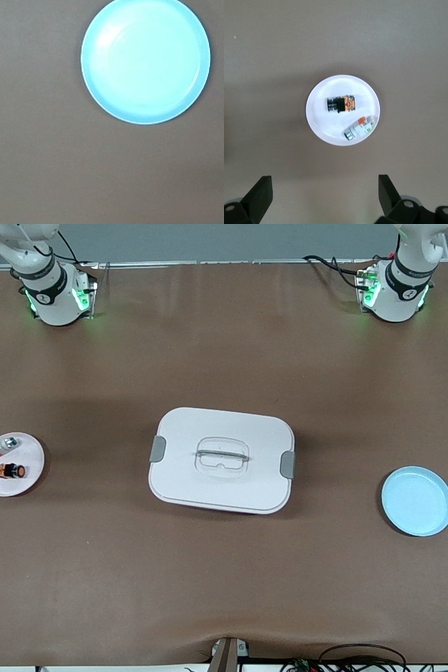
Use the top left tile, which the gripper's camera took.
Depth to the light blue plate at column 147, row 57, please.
Roughly 56.7 cm.
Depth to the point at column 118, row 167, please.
Roughly 60.4 cm.
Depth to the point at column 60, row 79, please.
Roughly 59.6 cm.
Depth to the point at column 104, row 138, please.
Roughly 60.0 cm.
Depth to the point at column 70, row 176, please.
Roughly 61.6 cm.
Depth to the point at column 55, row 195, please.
Roughly 62.3 cm.
